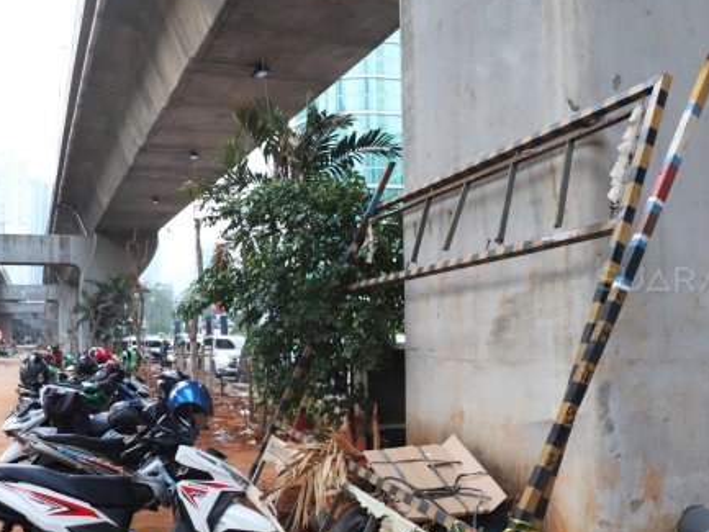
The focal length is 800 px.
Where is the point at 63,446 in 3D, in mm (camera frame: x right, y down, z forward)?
(-1598, 989, 4270)

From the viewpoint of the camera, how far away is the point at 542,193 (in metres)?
4.28

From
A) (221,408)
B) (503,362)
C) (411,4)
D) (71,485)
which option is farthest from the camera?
(221,408)

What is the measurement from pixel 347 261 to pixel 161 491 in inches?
99.6

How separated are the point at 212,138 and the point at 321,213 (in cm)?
939

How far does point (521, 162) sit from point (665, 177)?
121cm

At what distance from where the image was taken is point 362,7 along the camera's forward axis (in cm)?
944

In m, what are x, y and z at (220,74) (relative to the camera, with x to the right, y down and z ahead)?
(-1.92, -2.74, 11.37)

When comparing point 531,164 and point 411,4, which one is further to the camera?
point 411,4

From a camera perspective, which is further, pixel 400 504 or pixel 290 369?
pixel 290 369

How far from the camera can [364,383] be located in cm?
650

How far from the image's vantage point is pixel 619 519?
3.86 meters

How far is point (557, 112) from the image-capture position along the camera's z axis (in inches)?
166

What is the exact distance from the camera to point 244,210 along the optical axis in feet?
22.3

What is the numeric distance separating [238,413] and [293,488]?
9096 millimetres

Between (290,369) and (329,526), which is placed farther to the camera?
(290,369)

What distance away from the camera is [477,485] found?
431 cm

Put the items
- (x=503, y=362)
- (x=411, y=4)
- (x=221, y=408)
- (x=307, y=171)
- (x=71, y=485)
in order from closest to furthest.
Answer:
(x=71, y=485) < (x=503, y=362) < (x=411, y=4) < (x=307, y=171) < (x=221, y=408)

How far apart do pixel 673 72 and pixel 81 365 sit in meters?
7.49

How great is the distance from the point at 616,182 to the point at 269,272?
135 inches

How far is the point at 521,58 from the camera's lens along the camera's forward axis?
14.9 feet

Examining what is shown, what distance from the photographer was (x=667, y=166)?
10.8 ft

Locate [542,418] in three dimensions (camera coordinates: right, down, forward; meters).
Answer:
(0.97, 0.79, 4.22)
